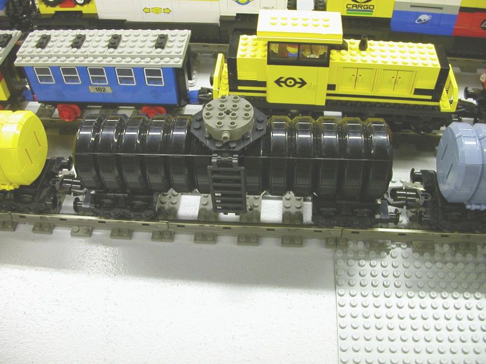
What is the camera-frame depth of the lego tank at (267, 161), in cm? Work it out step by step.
Opposite edges: (75, 155), (392, 159)
Real span across the line of sight: about 22.0 cm
Span in pixels = sqrt((392 - 75)^2 + (159 - 155)^2) = 317 px
Focal length: about 520 px
Depth = focal length * real span / span in pixels = 520 * 22.0 / 317 = 36.1 cm
